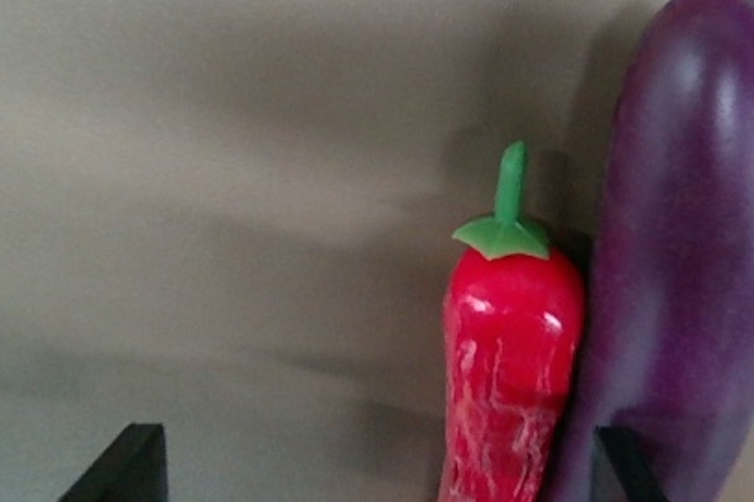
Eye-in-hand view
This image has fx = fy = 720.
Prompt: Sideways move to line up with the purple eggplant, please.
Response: Measured sideways from the fingers, the position of the purple eggplant is 5.9 cm right.

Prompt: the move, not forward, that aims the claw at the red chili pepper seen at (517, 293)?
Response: Aiming the tool tip at the red chili pepper without moving forward requires 2.9 cm right and 3.9 cm up.

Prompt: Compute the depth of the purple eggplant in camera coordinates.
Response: In camera coordinates, the purple eggplant has a depth of 13.1 cm.

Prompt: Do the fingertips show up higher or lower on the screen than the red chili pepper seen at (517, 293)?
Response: In the photo, the fingertips appear lower than the red chili pepper seen at (517, 293).

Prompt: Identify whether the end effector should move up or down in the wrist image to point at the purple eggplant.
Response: To point right at the purple eggplant, the image-frame shift for the gripper is up.

